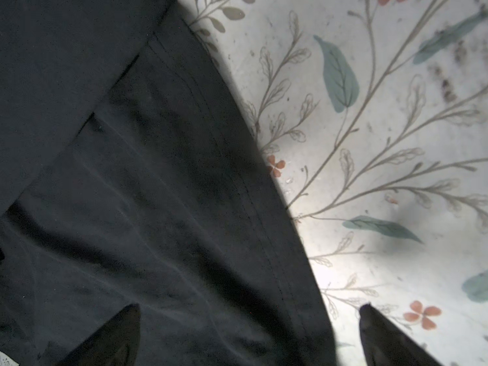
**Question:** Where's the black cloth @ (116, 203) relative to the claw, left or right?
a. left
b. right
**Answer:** a

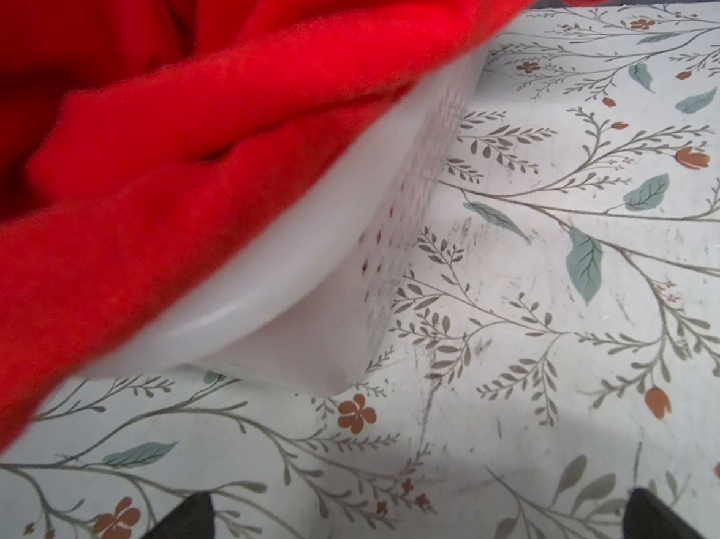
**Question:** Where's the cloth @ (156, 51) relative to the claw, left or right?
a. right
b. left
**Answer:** b

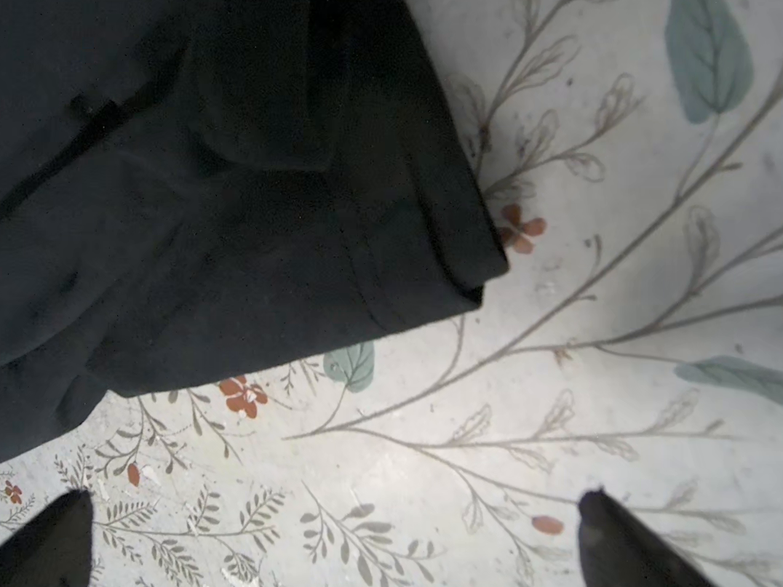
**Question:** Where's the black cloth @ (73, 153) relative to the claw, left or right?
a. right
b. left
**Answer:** b

